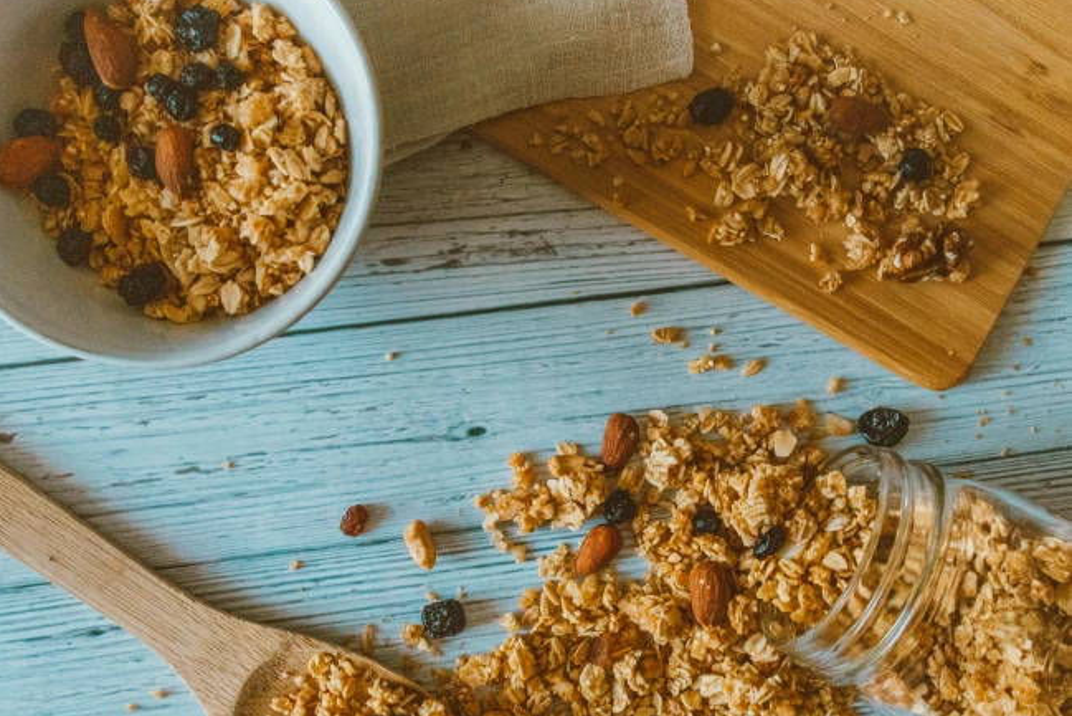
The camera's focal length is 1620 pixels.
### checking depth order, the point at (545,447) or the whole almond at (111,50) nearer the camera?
The whole almond at (111,50)

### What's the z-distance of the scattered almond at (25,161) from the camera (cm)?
48.5 cm

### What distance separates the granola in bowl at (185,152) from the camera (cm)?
48.1 cm

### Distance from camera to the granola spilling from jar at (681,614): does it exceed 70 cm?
No

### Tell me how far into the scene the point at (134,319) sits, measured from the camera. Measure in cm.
49.0 cm

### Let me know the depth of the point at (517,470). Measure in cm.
55.8 cm

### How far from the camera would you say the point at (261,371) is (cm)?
56.0 cm

